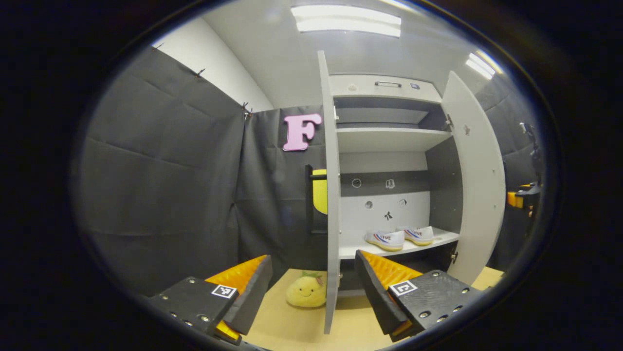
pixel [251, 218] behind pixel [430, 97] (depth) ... 588 mm
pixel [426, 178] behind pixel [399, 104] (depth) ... 165 mm
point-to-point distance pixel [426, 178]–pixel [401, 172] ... 163 mm
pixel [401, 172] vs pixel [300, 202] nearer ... pixel [401, 172]
